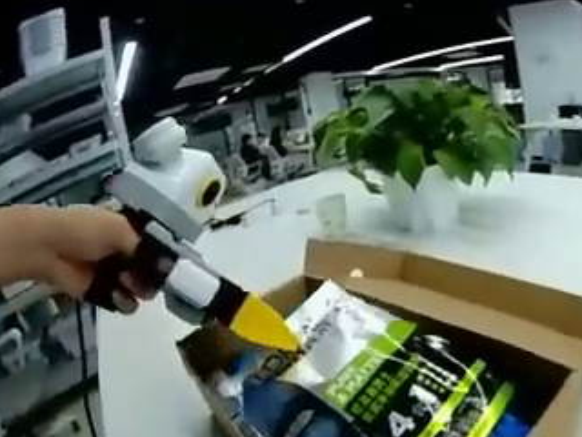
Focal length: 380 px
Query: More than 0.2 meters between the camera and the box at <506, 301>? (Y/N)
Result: Y
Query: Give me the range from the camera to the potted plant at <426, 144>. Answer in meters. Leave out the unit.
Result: 0.611
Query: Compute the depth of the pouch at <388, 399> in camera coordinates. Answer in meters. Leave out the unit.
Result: 0.193
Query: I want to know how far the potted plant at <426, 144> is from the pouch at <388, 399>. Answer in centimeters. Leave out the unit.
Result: 50.6
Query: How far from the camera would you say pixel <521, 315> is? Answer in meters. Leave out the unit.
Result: 0.327
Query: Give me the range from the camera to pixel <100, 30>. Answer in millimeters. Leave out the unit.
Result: 1760
